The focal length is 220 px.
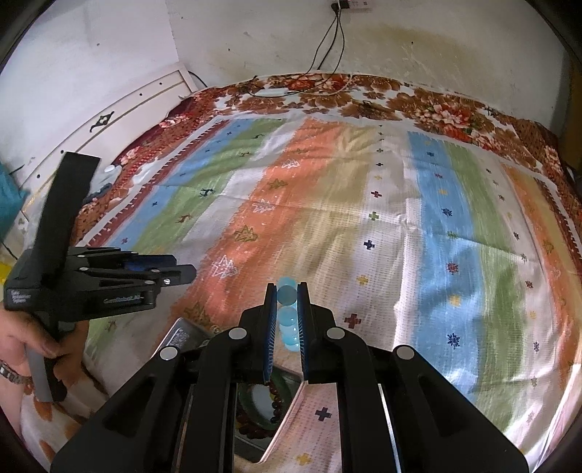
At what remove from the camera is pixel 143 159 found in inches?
25.01

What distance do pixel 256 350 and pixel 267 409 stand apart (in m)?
0.181

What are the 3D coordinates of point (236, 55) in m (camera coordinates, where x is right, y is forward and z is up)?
(-0.276, 0.846, 0.945)

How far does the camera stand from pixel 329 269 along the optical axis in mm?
298

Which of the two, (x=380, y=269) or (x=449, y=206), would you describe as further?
(x=449, y=206)

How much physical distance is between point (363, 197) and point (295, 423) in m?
0.354

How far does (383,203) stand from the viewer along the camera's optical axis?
0.359 m

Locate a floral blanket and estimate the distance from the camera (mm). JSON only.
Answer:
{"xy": [437, 106], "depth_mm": 608}

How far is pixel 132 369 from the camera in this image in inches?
8.30

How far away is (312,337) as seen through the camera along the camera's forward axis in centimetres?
7.9

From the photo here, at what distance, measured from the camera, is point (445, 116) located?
0.581 metres

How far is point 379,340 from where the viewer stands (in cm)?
22.2

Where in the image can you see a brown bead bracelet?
(277, 400)

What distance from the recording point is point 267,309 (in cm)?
9.6

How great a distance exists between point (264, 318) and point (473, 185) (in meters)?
0.549

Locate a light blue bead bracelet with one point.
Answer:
(286, 295)

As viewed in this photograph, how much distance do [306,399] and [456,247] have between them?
311mm

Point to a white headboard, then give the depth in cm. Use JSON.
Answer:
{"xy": [138, 106], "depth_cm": 76.8}

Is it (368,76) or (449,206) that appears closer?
(449,206)

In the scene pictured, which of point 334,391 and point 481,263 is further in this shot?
point 481,263

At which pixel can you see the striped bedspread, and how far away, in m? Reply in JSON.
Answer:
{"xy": [364, 226], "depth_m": 0.336}

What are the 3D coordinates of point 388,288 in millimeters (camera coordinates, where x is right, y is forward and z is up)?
(128, 268, -65)
